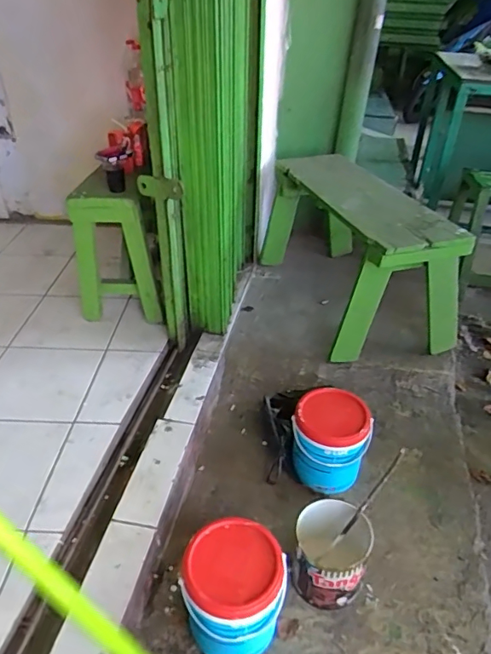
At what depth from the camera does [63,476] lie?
110.6 centimetres

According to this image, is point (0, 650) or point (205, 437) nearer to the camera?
point (0, 650)

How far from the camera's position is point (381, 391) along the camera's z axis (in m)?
1.483

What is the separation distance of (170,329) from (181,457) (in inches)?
17.75

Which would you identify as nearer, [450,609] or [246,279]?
[450,609]

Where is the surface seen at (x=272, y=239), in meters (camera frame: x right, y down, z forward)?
(0.105, -0.342, 1.940)

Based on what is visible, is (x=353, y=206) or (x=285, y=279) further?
(x=285, y=279)

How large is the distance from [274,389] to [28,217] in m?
1.419

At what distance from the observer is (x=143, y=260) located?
146.8 cm

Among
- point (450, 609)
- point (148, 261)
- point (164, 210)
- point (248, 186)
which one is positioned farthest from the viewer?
point (248, 186)

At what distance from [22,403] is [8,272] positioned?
0.746 m

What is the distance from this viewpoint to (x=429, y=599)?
101.5cm

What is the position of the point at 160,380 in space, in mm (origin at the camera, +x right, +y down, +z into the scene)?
(-245, 154, 1431)

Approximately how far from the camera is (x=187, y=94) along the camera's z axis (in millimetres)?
1219

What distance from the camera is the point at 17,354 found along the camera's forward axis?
4.725ft

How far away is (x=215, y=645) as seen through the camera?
33.98 inches

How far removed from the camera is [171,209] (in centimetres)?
125.2

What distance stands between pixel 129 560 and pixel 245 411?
0.534 meters

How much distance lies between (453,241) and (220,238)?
625 mm

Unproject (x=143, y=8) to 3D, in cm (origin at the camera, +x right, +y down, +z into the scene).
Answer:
(-20.9, -65.6, 101.9)

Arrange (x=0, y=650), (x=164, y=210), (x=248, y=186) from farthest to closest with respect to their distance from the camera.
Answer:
(x=248, y=186) → (x=164, y=210) → (x=0, y=650)

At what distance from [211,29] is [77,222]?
0.611 metres

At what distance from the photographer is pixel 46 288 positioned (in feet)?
5.796
